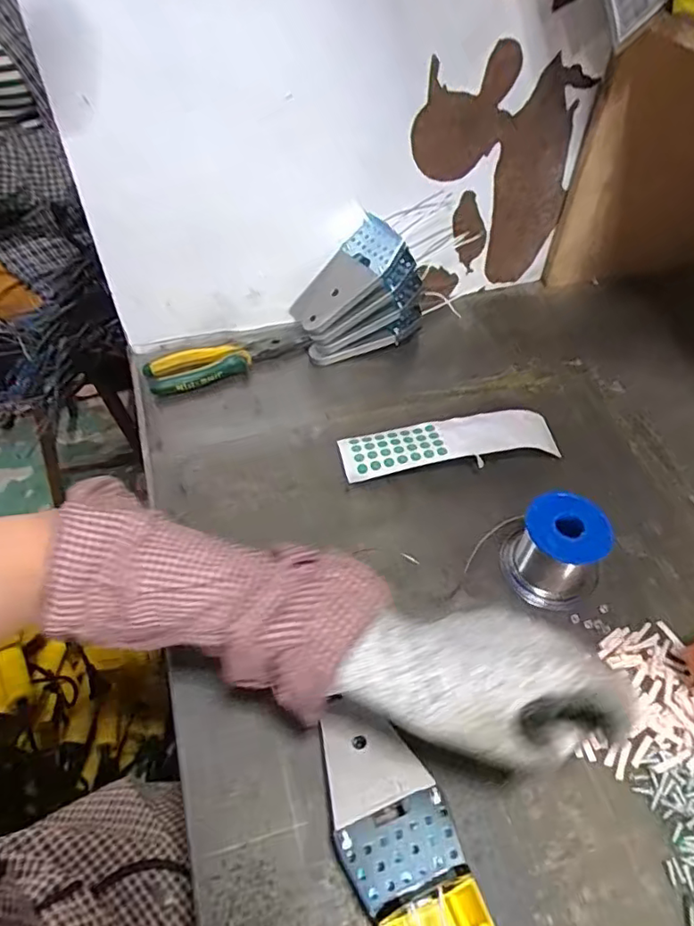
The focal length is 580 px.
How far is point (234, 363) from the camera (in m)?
0.639
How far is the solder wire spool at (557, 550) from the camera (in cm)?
46.6
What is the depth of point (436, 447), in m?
0.555
